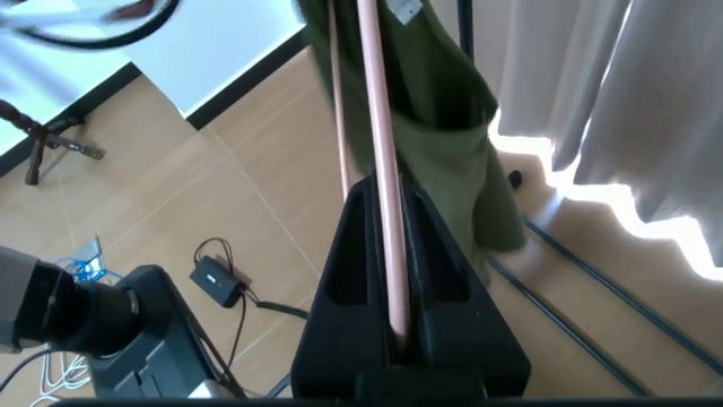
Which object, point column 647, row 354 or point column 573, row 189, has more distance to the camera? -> point column 573, row 189
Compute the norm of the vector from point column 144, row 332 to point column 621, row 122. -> about 982 millimetres
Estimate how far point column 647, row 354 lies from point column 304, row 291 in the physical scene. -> about 898 millimetres
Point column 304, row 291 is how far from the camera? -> about 1176 millimetres
